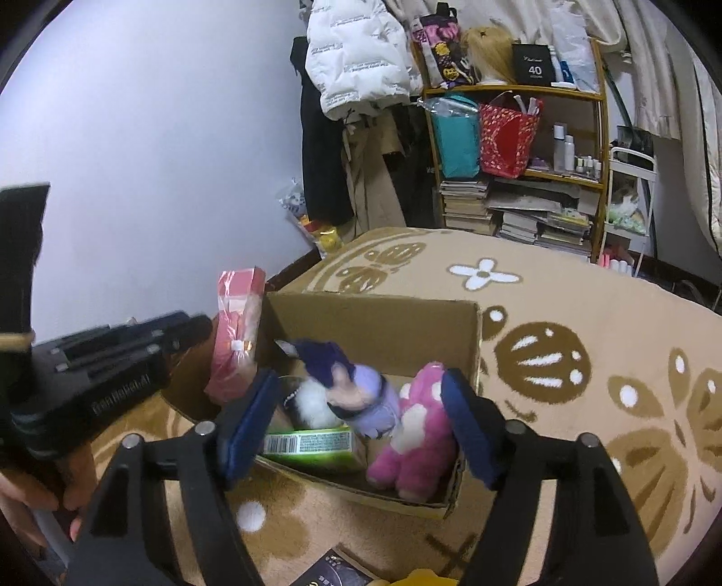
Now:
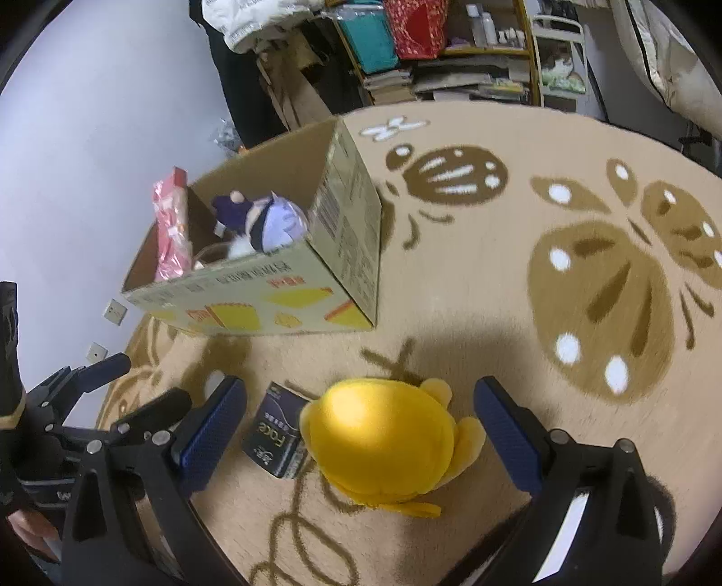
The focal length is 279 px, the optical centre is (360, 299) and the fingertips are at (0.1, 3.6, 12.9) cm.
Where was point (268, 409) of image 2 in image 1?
[324, 573]
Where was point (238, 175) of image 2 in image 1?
[336, 316]
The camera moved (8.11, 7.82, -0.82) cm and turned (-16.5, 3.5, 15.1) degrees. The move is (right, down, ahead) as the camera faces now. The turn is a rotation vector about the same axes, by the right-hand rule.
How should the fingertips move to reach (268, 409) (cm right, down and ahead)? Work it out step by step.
Same point in image 1: (324, 573)
Lens distortion: too large to triangulate
Estimated depth ≈ 18.8 cm
Right of the camera ≈ -6.8 cm
Down from the camera ≈ 8.2 cm
From the fingertips = (right, down, depth) - fingertips = (-6.8, 8.2, 18.8) - (0.1, 3.6, 12.9) = (-6.9, 4.6, 5.9) cm
Between the fingers? no
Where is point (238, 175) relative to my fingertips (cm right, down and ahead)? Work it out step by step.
Same point in image 1: (336, 316)
Lens distortion: too large to triangulate
Estimated depth ≈ 24.8 cm
Right of the camera ≈ -12.6 cm
Down from the camera ≈ -12.8 cm
From the fingertips = (right, down, depth) - fingertips = (-12.6, -12.8, 24.8) - (0.1, 3.6, 12.9) = (-12.7, -16.4, 11.9) cm
Between the fingers? no
